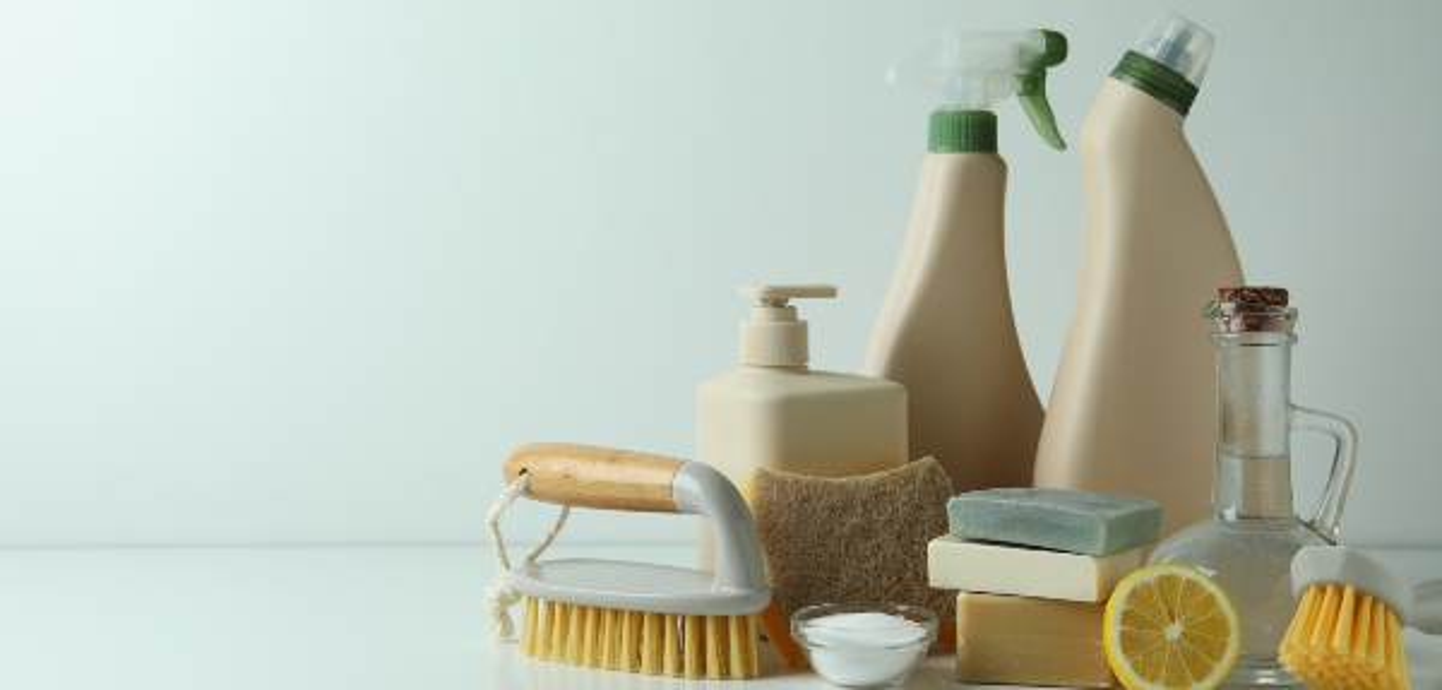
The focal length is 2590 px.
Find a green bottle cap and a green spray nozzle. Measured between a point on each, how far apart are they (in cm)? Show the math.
Green bottle cap: pixel (1169, 61), depth ≈ 132.3 cm
Green spray nozzle: pixel (986, 73), depth ≈ 139.2 cm
Offset across the image ≈ 8.6 cm
Depth offset = 139.2 - 132.3 = 6.9 cm
Total distance = √(offset across the image² + depth offset²) = √(8.6² + 6.9²) = 11.0 cm
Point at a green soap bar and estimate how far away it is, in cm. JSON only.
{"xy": [1056, 520], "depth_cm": 118.2}
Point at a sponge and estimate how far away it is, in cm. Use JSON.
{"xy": [851, 539], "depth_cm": 126.1}
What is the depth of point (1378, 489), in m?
1.608
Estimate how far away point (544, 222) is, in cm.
163.5
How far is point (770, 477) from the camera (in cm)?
125.6
